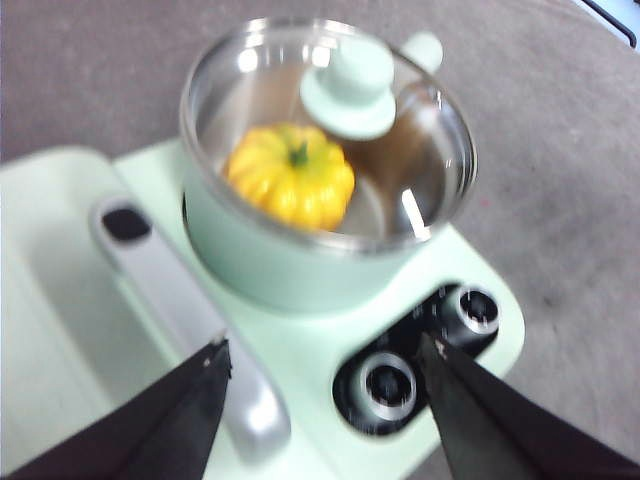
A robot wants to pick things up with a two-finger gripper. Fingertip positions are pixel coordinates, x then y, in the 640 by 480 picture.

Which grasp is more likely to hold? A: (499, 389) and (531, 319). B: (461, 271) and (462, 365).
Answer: B

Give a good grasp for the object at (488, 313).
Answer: [[464, 266], [464, 373]]

